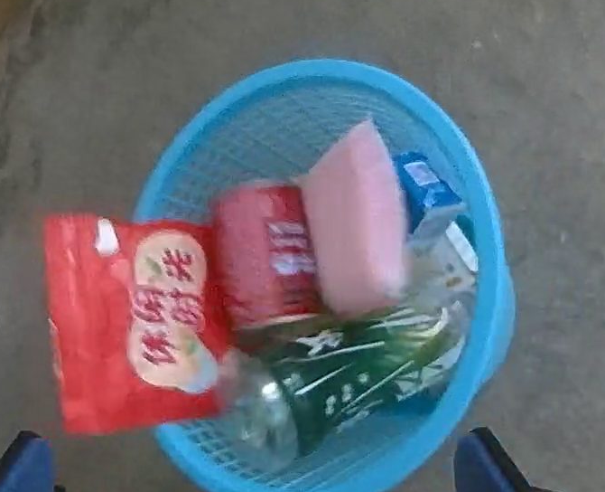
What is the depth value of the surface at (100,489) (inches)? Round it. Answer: 25 inches
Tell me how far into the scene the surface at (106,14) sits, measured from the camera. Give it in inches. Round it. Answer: 33 inches
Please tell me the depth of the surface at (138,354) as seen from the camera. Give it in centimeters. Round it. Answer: 31 centimeters
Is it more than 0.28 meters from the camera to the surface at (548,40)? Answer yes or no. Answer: yes
